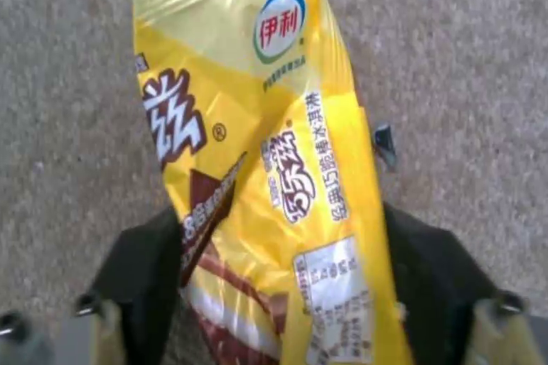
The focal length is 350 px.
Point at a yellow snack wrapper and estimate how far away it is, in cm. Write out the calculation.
Position in the image: (256, 119)
Edges: (181, 226), (377, 188)
Span in the image = sqrt((377 - 181)**2 + (226 - 188)**2) = 200 px
Actual span ~ 6.1 cm
Distance = focal length * actual span / span in the image = 350 * 6.1 / 200 = 10.7 cm
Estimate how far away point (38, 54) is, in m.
0.137
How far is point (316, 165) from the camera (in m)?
0.104
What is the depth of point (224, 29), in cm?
9.9
